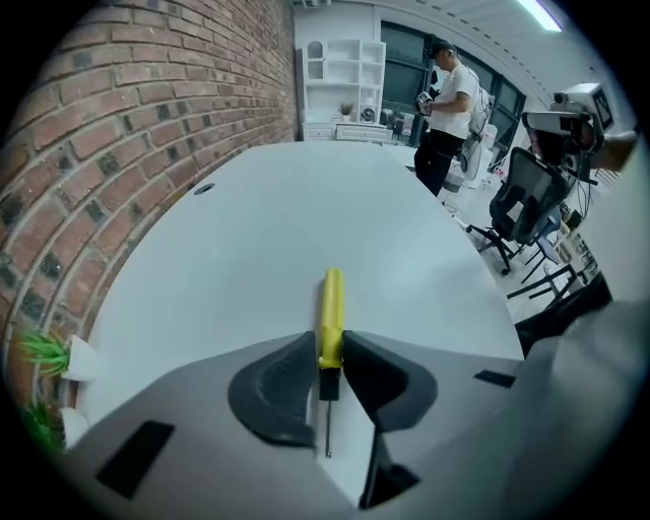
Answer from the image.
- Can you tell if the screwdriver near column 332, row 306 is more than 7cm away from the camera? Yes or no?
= yes
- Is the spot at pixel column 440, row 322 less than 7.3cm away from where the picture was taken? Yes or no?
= no
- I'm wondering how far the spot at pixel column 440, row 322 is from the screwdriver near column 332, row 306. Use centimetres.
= 9.8
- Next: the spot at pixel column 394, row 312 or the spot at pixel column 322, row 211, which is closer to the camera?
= spot at pixel column 394, row 312
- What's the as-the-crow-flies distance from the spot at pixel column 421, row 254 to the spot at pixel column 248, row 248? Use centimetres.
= 20.5
